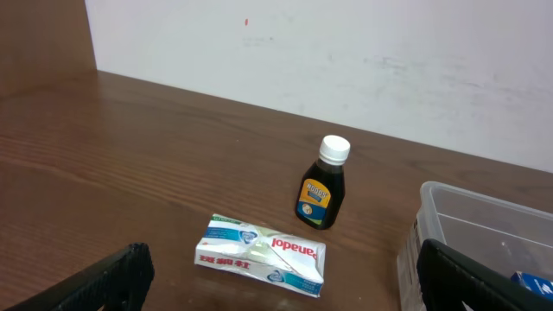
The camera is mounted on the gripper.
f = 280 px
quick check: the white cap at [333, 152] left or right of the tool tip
right
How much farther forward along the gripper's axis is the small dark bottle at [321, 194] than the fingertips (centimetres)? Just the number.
19.3
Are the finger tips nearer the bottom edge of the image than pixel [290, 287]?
no
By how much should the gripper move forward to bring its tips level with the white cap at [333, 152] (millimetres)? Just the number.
192
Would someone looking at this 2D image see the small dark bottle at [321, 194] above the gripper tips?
yes
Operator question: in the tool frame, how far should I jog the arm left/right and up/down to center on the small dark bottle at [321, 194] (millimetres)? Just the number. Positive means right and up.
+48, -105
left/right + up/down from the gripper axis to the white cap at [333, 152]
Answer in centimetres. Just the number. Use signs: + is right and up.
+5.6, -5.2
